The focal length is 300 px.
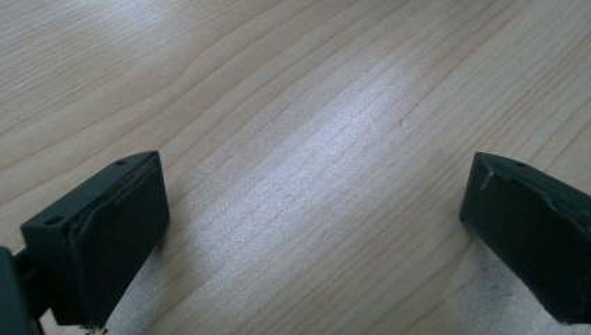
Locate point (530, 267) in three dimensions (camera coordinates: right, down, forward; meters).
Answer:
(0.051, 0.022, 0.065)

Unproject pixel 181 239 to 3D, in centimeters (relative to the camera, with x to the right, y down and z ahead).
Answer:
(-3.6, 2.2, 9.5)

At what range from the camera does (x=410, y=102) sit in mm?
116

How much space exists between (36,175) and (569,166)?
18.5 centimetres

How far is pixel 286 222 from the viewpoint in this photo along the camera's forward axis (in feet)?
0.319

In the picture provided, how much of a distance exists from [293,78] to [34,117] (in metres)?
0.097

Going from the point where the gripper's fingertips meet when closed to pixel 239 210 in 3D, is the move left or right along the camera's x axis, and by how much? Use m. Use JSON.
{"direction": "left", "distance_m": 0.028}

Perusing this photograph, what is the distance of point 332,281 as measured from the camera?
0.091 metres

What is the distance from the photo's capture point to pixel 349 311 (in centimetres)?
8.8

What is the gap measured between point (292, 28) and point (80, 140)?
93 mm

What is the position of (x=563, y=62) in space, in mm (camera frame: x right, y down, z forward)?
(111, -44, 125)

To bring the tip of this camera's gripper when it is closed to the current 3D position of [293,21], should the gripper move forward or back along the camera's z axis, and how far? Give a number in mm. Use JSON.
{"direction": "forward", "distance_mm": 19}

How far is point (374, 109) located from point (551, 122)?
0.067 meters

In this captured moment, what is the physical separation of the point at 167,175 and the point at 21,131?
5.7 cm

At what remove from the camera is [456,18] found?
133 mm

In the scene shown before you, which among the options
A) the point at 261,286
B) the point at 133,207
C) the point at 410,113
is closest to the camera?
the point at 133,207

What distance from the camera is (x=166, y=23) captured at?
12.9cm

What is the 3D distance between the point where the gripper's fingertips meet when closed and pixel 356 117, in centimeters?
2.4

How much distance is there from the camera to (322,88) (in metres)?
0.117

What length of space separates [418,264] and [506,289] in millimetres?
27

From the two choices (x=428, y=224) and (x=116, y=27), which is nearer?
(x=428, y=224)

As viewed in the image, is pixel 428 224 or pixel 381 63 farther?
pixel 381 63

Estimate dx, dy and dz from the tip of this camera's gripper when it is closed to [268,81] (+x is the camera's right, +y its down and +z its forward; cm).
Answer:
(-2.1, -3.5, 0.6)

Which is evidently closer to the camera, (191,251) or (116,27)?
(191,251)

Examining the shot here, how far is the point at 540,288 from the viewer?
0.063 m

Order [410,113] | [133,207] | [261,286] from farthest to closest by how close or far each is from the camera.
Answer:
1. [410,113]
2. [261,286]
3. [133,207]

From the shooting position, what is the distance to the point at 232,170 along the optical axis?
103mm
